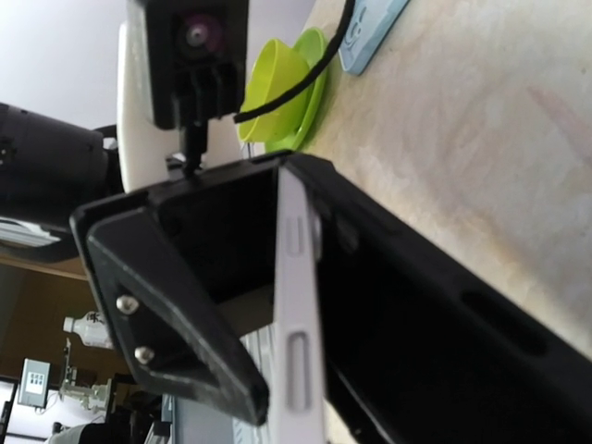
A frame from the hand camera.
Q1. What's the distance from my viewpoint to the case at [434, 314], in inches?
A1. Roughly 3.4 in

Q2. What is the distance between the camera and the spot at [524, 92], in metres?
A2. Roughly 0.205 m

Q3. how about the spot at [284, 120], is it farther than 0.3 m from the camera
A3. Yes

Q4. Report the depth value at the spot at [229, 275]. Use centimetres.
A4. Roughly 18.1 cm

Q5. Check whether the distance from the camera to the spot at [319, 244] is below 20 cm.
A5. Yes

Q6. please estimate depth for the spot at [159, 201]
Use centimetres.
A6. Roughly 15.9 cm

